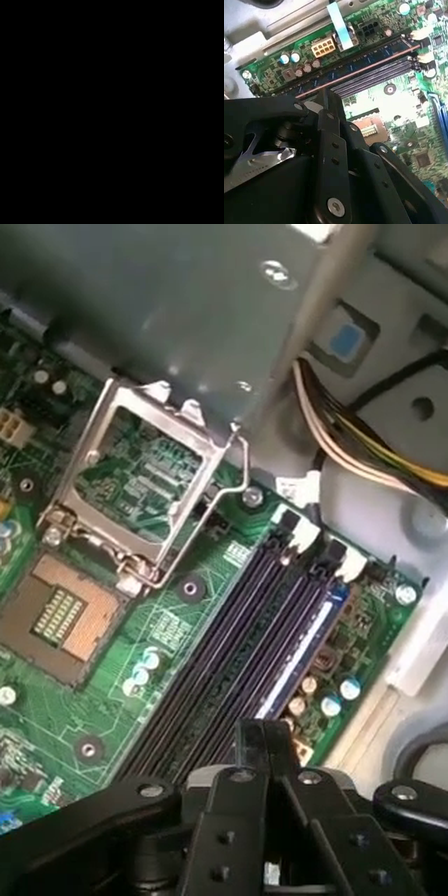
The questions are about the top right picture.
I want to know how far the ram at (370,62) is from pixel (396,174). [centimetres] 9 centimetres
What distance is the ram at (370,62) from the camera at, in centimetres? 17 centimetres
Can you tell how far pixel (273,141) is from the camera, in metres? 0.10 metres
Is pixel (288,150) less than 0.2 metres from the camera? Yes
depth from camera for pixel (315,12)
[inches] 7 inches
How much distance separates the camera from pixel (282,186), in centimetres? 7 centimetres
